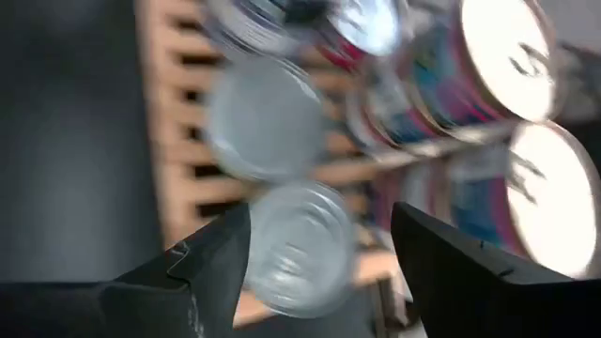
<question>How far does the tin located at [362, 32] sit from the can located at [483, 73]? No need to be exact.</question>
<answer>Looks like 12 centimeters.</answer>
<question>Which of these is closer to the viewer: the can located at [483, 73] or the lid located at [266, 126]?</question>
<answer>It looks like the can is nearer.</answer>
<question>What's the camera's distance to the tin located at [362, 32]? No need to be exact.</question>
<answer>Estimated at 25 centimeters.</answer>
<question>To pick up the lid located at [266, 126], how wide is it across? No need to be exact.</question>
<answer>8 centimeters or so.</answer>
